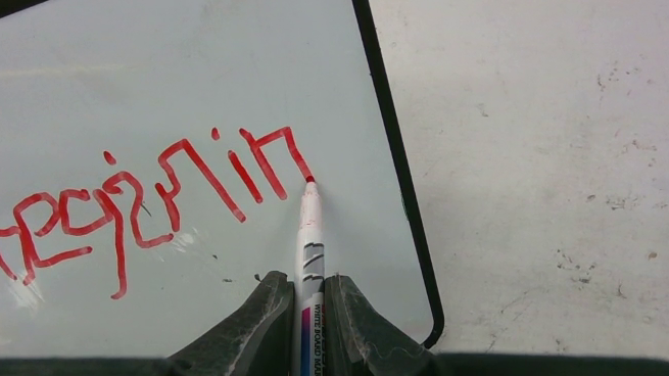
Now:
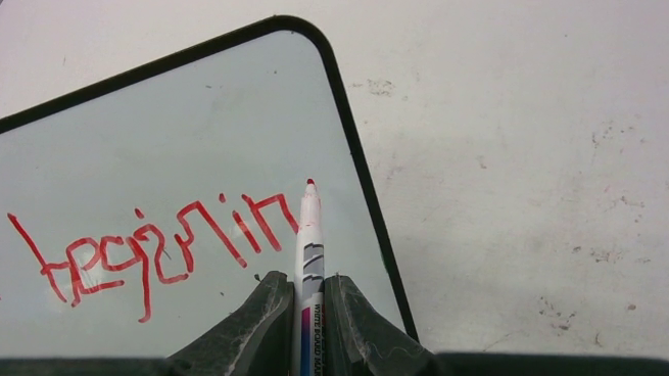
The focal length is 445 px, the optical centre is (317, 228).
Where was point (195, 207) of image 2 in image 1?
[181, 148]
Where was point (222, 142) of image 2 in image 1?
[215, 62]
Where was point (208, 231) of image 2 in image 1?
[198, 177]
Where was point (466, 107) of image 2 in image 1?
[461, 53]
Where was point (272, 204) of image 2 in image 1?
[276, 141]
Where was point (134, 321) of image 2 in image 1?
[105, 298]
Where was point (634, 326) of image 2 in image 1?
[657, 274]
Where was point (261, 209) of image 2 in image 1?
[264, 148]
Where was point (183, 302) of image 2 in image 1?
[167, 271]
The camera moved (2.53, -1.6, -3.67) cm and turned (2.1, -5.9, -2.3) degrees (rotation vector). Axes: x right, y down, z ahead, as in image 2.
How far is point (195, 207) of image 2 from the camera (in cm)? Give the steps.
In image 1: (181, 148)
Lens distortion: small
With the camera's turn undone = (181, 148) rotated by (-2.1, 5.9, 2.3) degrees = (233, 162)
Parallax in y = 162 - 207 = -45 px
Pixels from centre = 162 - 228 = -66 px
Depth = (focal length * move down - pixels from centre * move ahead) / parallax = (445 * (-1.6) - (-66) * (-3.67)) / (-45) = (-712 - 242.22) / (-45) = -954.22 / (-45) = 21.2 cm
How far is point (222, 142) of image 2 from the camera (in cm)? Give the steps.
In image 1: (215, 62)
Lens distortion: small
With the camera's turn undone = (215, 62) rotated by (-2.1, 5.9, 2.3) degrees = (269, 80)
Parallax in y = 80 - 142 = -62 px
Pixels from centre = 80 - 228 = -148 px
Depth = (focal length * move down - pixels from centre * move ahead) / parallax = (445 * (-1.6) - (-148) * (-3.67)) / (-62) = (-712 - 543.16) / (-62) = -1255.16 / (-62) = 20.2 cm
